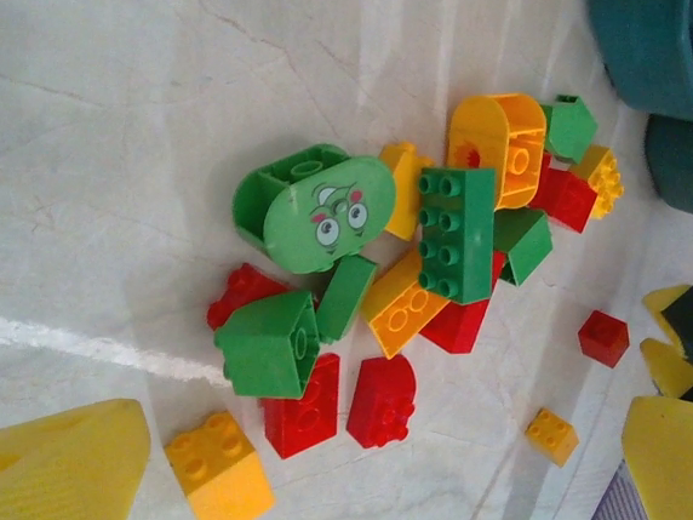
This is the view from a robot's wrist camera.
**Question:** Drag the orange lego at (216, 464) horizontally toward the nearest side edge of the frame. Which of its sides is at the back, left or right?
**Answer:** right

**Question:** Reading the scene right to left like a line of text, which comes first, the green lego at (456, 195) or the orange lego at (216, 464)?
**Answer:** the green lego

**Question:** If the right half of the photo were blacked out, could you still see the green lego at (456, 195)?
**Answer:** no

